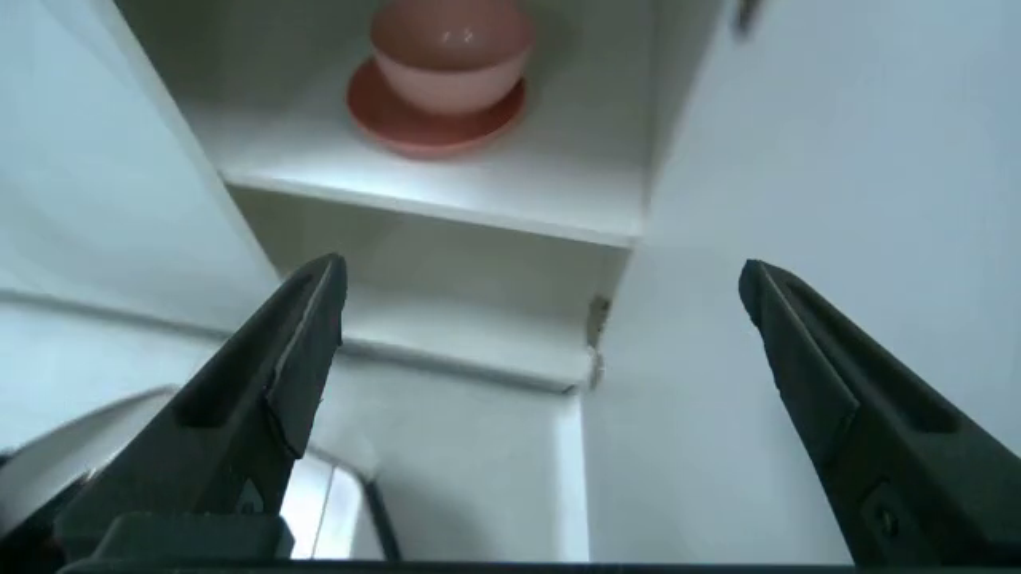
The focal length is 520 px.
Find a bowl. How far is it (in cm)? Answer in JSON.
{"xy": [452, 45], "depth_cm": 50.5}
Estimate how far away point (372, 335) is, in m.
0.69
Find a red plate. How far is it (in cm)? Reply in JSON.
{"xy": [426, 136], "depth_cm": 46.9}
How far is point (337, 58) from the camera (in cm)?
56.7
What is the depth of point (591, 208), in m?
0.45
